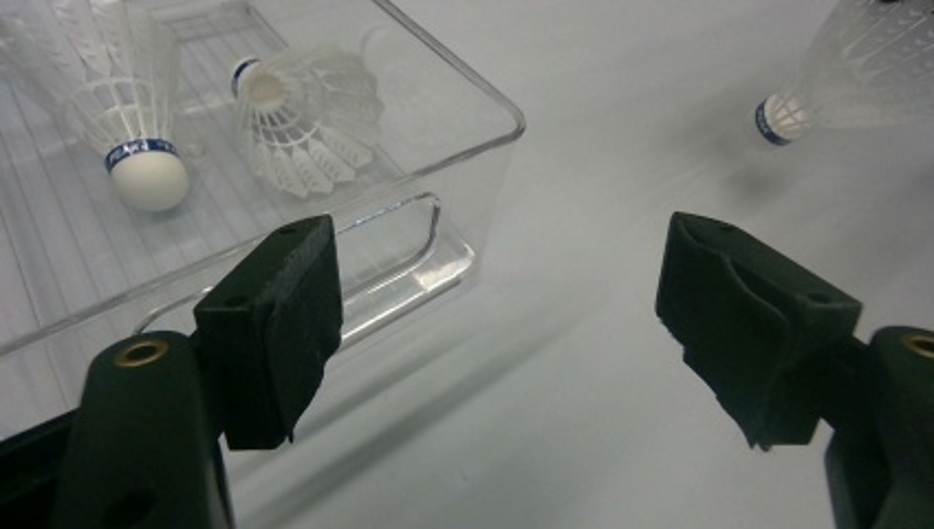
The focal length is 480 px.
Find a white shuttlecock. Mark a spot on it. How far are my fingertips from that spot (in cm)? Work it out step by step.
Where the fingertips would meet: pixel (488, 243), depth ≈ 10.8 cm
White shuttlecock: pixel (89, 51), depth ≈ 18.1 cm
Ahead = object depth − fingertip depth = 18.1 − 10.8 = 7.3 cm
Right of the fingertips ≈ -14.9 cm
Down from the fingertips ≈ -7.7 cm
Total distance = √(ahead² + right² + down²) = √(7.3² + (-14.9)² + (-7.7)²) = 18.3 cm
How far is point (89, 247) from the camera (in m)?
0.189
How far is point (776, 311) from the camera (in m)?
0.073
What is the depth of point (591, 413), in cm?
17.8
